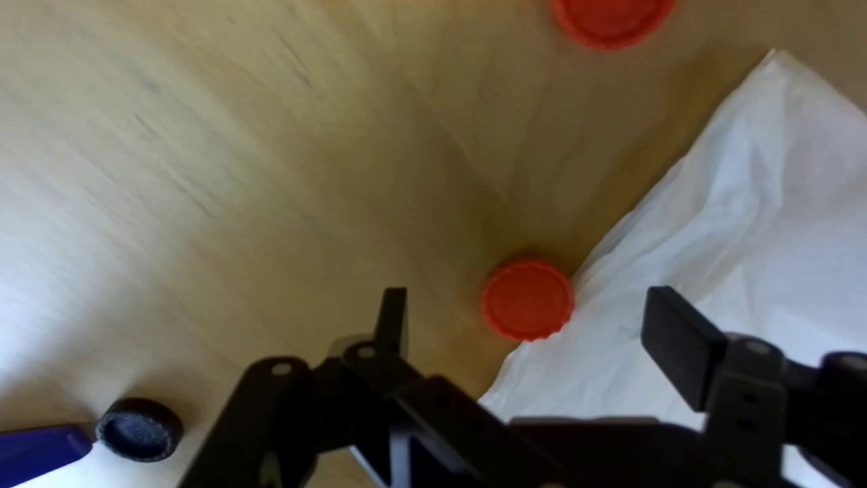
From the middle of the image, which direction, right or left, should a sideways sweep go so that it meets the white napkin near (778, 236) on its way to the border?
right
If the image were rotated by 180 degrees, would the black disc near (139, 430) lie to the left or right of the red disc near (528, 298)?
right
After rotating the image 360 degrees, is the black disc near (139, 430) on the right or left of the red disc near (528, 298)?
left
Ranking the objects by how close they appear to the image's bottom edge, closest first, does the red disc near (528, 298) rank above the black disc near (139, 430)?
no
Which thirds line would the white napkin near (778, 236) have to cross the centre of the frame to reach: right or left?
left
